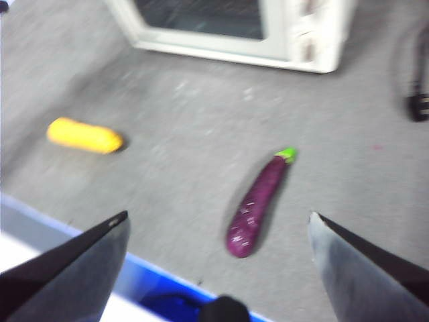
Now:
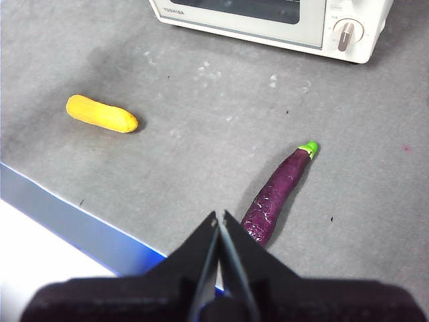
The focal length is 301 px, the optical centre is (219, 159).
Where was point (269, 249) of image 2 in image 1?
[256, 253]
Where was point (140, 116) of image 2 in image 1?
[123, 135]
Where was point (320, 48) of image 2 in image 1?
[288, 61]
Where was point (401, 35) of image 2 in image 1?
[363, 44]
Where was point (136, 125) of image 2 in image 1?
[120, 144]
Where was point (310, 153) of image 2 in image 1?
[287, 158]
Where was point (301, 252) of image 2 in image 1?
[288, 253]
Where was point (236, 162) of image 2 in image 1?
[219, 172]
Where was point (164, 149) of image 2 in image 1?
[149, 165]
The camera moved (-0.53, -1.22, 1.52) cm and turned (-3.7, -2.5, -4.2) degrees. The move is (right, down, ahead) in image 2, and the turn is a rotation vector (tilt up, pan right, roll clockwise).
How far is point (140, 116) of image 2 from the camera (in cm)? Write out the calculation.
Same point in image 1: (123, 135)
Lens distortion: small
Without the rotation = (123, 135) rotated by (3.7, 2.5, 4.2) degrees = (139, 109)
Disparity in y = 109 - 116 = -7 px, too small to triangulate
Depth by eye: about 49.4 cm
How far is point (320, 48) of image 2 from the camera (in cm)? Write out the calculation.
Same point in image 1: (288, 61)
Lens distortion: small
Without the rotation = (288, 61) rotated by (3.7, 2.5, 4.2) degrees = (312, 44)
Disparity in x = 312 - 320 = -8 px, too small to triangulate
Depth by eye: about 42.8 cm
